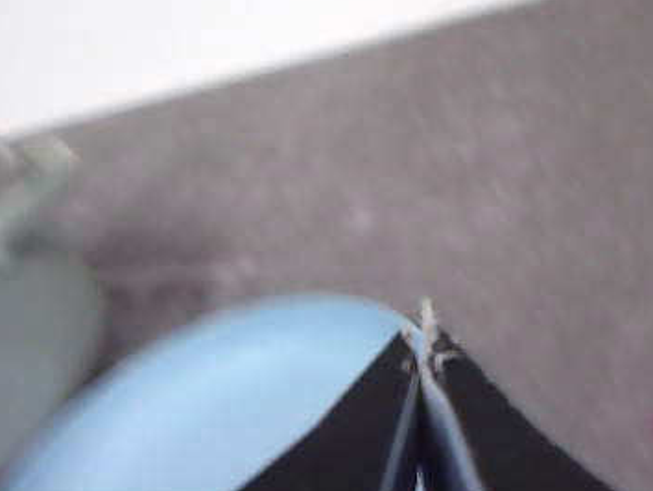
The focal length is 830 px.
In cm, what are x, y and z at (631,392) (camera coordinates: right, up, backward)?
(11.8, -5.7, -31.6)

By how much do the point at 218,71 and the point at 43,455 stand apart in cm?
52.4

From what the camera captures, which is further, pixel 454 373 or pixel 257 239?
pixel 257 239

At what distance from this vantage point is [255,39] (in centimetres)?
81.5

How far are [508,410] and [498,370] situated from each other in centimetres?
26.1

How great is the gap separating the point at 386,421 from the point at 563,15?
0.65 metres

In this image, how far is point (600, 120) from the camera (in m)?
0.51

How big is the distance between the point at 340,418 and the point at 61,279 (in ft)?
1.14

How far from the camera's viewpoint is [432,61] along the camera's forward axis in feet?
2.30

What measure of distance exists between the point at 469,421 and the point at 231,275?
42.0 cm

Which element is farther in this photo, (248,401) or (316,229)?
(316,229)

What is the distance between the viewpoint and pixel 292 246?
51.6cm

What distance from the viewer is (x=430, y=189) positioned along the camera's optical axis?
51.4 cm

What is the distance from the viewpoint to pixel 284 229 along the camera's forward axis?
1.766ft

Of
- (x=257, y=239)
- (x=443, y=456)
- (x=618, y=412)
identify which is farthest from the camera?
(x=257, y=239)

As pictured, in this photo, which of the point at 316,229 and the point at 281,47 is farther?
the point at 281,47

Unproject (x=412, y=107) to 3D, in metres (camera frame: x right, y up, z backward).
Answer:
(0.065, 0.106, -0.630)

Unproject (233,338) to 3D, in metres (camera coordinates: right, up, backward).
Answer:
(-0.045, -0.045, -0.419)

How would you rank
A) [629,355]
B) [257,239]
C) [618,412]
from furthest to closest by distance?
[257,239] > [629,355] > [618,412]

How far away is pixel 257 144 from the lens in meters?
0.68

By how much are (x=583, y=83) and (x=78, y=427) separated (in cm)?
38.4

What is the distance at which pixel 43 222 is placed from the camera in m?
0.41

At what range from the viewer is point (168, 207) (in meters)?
0.63
